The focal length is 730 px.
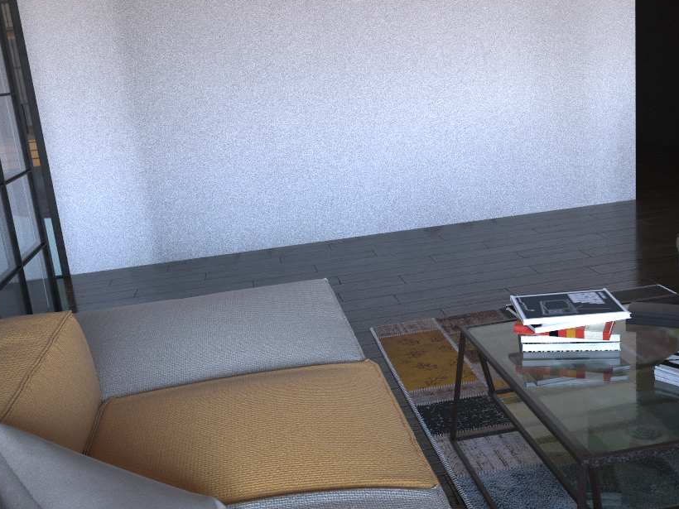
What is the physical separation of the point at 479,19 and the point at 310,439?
384 centimetres

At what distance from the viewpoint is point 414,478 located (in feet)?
4.92

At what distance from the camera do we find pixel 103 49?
4483 mm

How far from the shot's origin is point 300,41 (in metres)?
4.65

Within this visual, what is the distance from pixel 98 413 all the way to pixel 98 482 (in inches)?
32.9

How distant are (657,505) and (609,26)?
4076mm

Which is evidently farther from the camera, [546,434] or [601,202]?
[601,202]

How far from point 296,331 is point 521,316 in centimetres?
74

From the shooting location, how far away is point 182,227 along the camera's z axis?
483 cm

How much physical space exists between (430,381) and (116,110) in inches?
114

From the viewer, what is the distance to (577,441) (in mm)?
1500

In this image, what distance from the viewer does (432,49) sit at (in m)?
4.79

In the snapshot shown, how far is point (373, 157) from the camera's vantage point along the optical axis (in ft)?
16.1

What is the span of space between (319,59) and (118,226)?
1.69m

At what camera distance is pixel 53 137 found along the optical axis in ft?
15.0

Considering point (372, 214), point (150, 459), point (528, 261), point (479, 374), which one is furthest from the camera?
point (372, 214)

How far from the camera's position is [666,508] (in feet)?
5.12

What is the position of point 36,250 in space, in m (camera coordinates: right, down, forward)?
(-1.47, -0.02, 3.56)

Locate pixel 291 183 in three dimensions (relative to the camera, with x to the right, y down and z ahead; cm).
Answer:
(-32, -47, 486)

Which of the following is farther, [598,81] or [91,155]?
[598,81]

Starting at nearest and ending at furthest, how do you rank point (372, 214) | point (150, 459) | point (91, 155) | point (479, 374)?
point (150, 459), point (479, 374), point (91, 155), point (372, 214)

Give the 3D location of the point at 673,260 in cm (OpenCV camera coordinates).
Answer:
(175, 3, 385)
